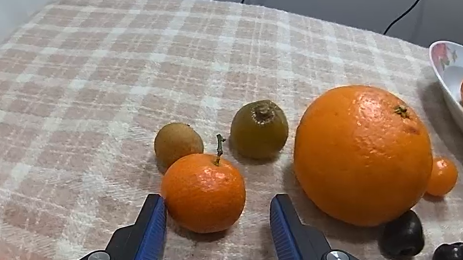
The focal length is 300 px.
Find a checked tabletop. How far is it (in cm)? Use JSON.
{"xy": [69, 94], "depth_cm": 18.8}
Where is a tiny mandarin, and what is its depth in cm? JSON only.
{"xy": [441, 175], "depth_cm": 14.4}
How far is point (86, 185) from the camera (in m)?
0.14
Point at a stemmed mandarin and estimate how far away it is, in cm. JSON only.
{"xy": [204, 194], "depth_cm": 11.4}
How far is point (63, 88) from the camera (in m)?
0.19
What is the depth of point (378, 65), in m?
0.25
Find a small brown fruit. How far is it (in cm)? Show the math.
Location: (177, 144)
Edges: (155, 153), (196, 132)
Span in the image = √((196 - 155)² + (153 - 132)²) = 46 px
Actual span ≈ 2.3 cm
Depth = focal length × actual span / span in the image = 300 × 2.3 / 46 = 15.0 cm
